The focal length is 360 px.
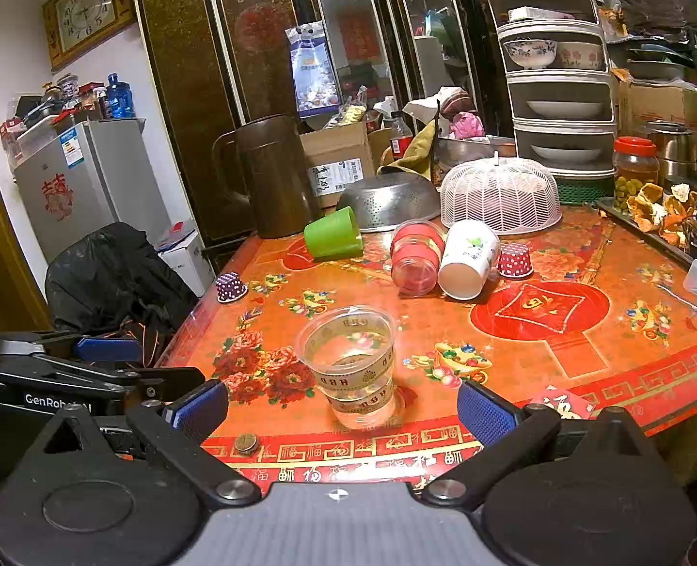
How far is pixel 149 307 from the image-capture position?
107.5 centimetres

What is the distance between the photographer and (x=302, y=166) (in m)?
0.733

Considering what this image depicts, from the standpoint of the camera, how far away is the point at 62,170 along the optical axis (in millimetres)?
1111

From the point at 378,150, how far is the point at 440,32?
0.700 metres

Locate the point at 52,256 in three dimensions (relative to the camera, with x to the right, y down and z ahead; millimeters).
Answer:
(-1388, -142, 1270)

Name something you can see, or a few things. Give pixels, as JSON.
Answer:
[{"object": "clear plastic cup", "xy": [351, 362]}]

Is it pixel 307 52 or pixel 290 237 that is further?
pixel 307 52

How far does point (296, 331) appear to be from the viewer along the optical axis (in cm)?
41.5

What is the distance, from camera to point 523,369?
0.925 feet

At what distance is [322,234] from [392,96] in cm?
91.5

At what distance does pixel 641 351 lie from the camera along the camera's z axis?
0.250 metres

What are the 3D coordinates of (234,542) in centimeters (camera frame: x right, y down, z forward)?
(-1.7, 3.8, 4.2)

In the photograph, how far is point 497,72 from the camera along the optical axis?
1137mm

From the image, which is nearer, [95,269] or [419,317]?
[419,317]

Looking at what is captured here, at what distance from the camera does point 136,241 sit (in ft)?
3.605

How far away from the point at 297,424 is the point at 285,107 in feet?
3.858

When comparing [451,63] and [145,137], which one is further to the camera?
[145,137]

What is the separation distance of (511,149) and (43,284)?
1.995m
